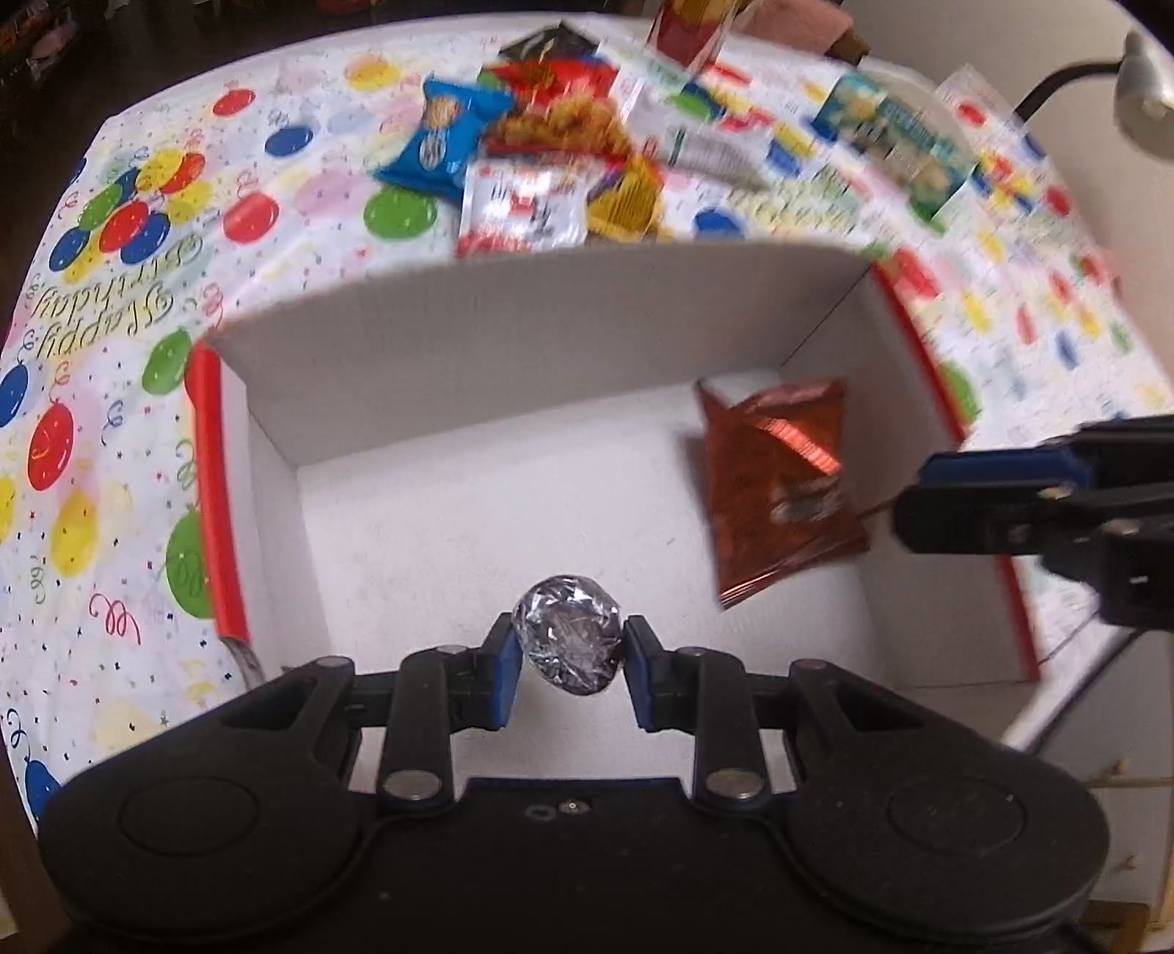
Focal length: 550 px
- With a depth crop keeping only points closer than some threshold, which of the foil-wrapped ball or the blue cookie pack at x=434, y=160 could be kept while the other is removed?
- The foil-wrapped ball
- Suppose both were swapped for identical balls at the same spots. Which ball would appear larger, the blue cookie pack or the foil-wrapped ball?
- The foil-wrapped ball
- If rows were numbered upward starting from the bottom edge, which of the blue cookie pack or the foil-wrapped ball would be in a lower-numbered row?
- The foil-wrapped ball
